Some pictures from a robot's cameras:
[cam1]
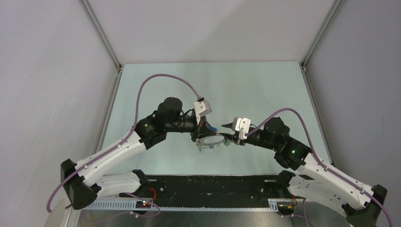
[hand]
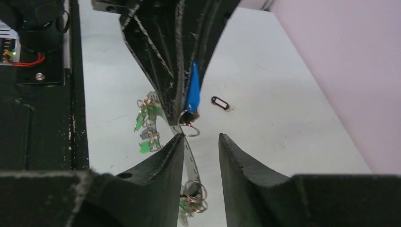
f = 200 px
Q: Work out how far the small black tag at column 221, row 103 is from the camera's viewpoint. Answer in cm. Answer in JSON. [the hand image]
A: {"answer_cm": 50.6}
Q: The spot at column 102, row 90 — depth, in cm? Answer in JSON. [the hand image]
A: {"answer_cm": 42.2}
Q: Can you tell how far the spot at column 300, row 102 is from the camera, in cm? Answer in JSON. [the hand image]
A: {"answer_cm": 62.1}
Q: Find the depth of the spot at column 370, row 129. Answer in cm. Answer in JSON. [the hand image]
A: {"answer_cm": 57.9}
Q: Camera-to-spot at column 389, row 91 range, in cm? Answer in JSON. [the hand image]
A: {"answer_cm": 53.2}
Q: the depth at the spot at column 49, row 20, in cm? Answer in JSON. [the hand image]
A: {"answer_cm": 34.5}
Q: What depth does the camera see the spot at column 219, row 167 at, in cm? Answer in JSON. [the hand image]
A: {"answer_cm": 42.7}
